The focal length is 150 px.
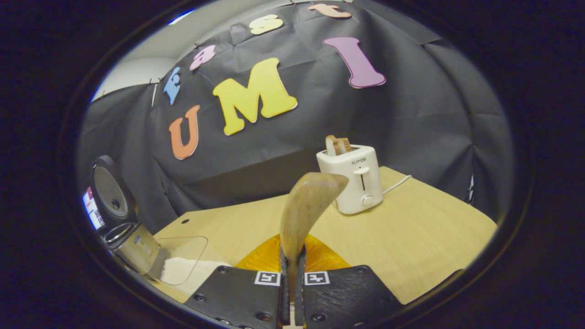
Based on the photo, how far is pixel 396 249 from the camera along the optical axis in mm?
187

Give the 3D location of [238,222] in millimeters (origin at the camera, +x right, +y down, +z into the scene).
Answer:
(-185, 178, 494)

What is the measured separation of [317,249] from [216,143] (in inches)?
27.55

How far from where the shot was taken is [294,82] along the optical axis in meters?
0.469

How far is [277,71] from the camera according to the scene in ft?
1.521

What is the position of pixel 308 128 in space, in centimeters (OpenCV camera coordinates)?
(6.5, -20.8, 52.9)

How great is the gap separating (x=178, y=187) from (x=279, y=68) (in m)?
0.978

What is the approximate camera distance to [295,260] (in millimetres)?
94

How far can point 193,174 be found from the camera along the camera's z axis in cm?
73.4

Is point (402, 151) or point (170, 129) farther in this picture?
point (170, 129)

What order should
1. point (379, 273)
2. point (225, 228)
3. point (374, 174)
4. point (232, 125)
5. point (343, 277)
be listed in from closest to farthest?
point (343, 277) < point (379, 273) < point (374, 174) < point (225, 228) < point (232, 125)

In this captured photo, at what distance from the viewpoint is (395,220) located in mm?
258

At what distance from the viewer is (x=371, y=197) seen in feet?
1.085

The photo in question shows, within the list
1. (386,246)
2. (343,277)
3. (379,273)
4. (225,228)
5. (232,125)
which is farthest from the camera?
(232,125)

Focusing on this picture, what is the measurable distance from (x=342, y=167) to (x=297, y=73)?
0.456 metres

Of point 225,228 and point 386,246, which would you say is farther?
point 225,228

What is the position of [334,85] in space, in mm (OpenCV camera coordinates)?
(158, -381, 437)

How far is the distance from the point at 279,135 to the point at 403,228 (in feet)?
1.732

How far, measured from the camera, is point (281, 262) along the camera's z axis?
8.9cm

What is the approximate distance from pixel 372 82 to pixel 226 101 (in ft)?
2.030

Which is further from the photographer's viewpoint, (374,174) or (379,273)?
(374,174)

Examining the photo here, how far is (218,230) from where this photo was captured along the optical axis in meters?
0.457

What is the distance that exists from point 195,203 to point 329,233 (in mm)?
873
